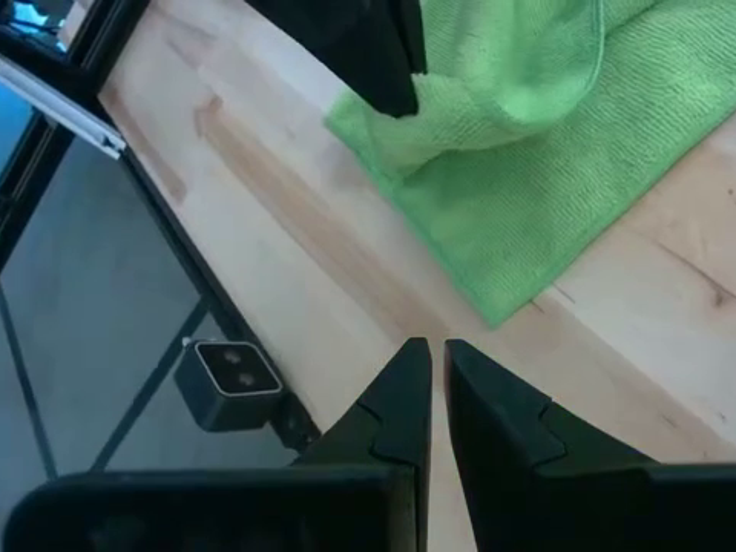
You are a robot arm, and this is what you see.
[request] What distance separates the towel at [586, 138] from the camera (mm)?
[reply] 231
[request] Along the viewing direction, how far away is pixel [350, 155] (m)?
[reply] 0.321
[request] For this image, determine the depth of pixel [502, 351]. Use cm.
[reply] 23.7
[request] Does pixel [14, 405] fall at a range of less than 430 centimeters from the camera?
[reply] yep
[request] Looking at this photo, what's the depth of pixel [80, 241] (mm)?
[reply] 2347
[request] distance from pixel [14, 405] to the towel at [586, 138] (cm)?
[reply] 286.1
